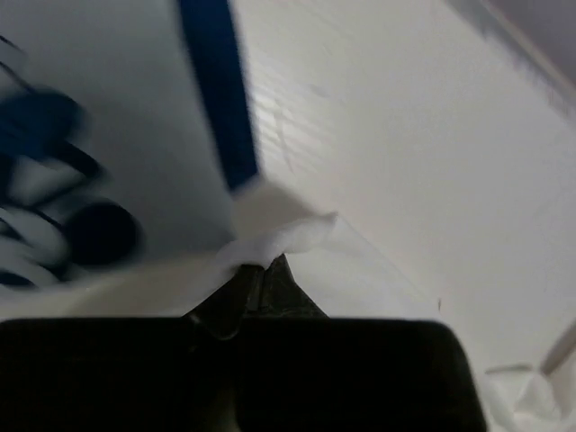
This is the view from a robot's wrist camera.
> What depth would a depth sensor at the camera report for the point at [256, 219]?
approx. 214mm
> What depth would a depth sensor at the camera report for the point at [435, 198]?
approx. 248mm
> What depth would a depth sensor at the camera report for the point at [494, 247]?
approx. 280mm
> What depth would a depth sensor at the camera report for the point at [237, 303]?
approx. 89mm
